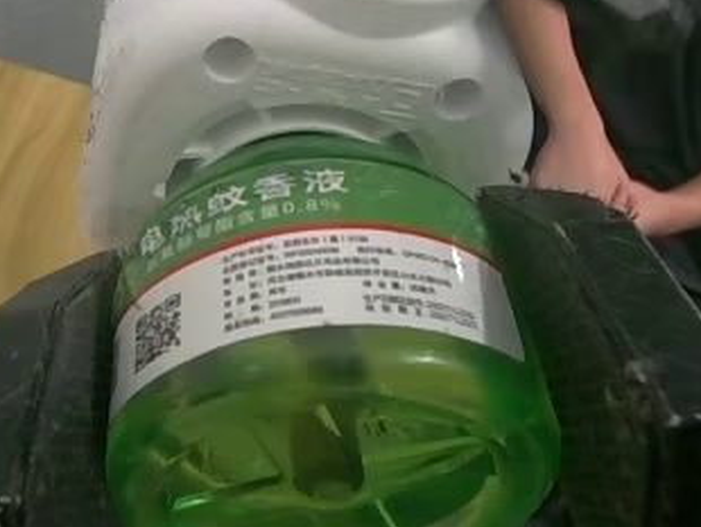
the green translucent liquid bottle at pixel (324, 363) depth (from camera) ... 2.8 inches
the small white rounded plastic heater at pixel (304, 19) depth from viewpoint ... 3.6 inches
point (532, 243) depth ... 3.3 inches
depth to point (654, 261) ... 3.0 inches
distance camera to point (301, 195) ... 3.2 inches
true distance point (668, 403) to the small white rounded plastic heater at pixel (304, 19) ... 2.0 inches
